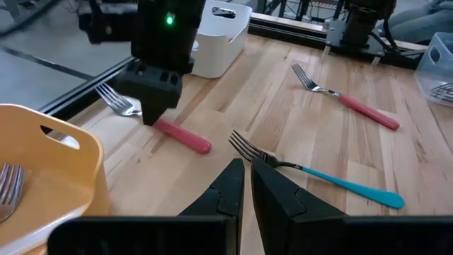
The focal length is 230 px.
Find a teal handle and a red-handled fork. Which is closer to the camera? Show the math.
Teal handle: at (386, 197), depth ≈ 24.6 cm
Red-handled fork: at (350, 102), depth ≈ 37.2 cm
Depths: 24.6 < 37.2
Closer: teal handle
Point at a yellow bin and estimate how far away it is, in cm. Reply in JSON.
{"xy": [65, 192], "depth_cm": 22.4}
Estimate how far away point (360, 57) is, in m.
0.512
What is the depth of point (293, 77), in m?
0.436
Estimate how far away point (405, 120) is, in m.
0.361
